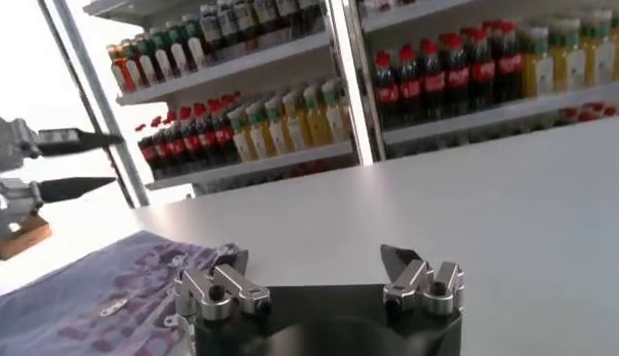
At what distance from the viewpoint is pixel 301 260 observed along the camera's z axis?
15.19 inches

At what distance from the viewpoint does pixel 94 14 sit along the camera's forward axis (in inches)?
50.69

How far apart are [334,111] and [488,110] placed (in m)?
0.466

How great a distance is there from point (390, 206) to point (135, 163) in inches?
82.28

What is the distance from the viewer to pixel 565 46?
0.925 metres

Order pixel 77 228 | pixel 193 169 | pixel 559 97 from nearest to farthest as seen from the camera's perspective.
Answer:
pixel 77 228, pixel 559 97, pixel 193 169

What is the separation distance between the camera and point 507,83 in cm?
99.2

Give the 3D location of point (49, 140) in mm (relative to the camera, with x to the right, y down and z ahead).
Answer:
(-197, -28, 253)

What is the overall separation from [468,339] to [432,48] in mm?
971

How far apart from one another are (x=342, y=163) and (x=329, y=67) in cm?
41.0

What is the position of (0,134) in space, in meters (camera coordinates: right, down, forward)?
(-0.218, -0.030, 0.236)

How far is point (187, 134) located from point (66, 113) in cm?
144.1

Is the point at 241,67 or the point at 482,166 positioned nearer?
the point at 482,166

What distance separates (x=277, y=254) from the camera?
0.414 m

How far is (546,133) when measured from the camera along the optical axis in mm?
538

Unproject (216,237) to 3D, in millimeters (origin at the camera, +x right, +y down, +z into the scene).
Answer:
(-143, 92, 516)

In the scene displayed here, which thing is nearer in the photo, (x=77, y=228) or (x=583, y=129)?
(x=583, y=129)

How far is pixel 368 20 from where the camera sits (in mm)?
1012

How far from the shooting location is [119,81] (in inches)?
52.09

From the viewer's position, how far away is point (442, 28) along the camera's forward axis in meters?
1.263

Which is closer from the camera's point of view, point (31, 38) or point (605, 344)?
point (605, 344)

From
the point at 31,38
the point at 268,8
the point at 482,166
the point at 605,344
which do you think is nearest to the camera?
the point at 605,344

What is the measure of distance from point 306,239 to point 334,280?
10.1cm
